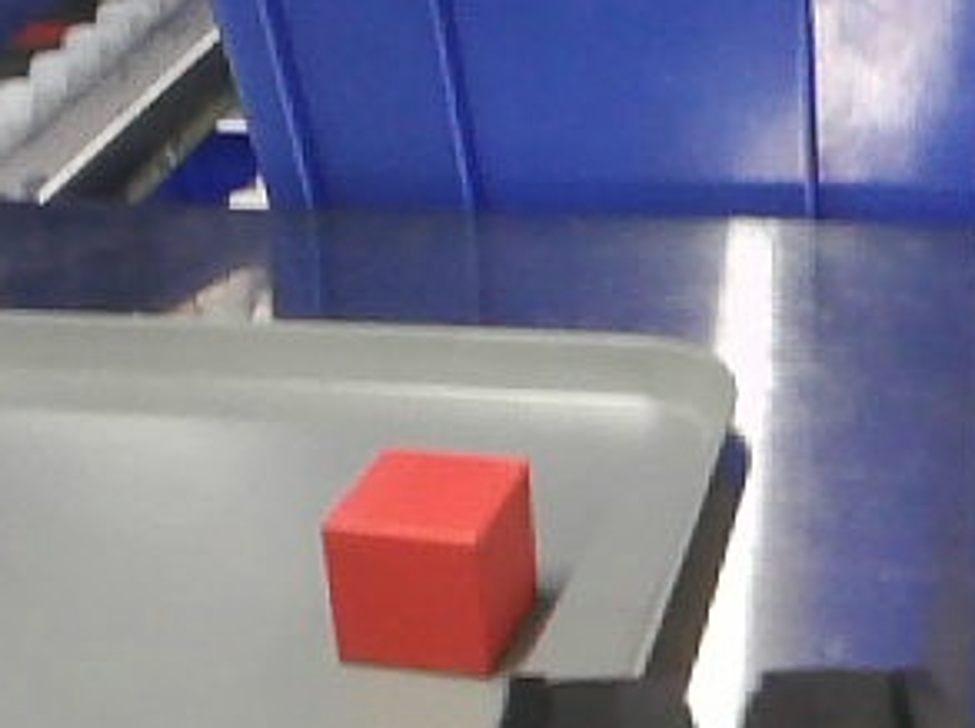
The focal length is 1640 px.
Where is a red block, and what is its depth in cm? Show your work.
Pixel: (427, 543)
Edges: (429, 453), (429, 666)
Apparent span = 666 - 453 = 213 px
Real span ≈ 4.6 cm
Distance = focal length · real span / apparent span = 1640 · 4.6 / 213 = 35.4 cm
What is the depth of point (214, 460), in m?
0.445
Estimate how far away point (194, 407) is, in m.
0.473
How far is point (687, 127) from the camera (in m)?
0.610
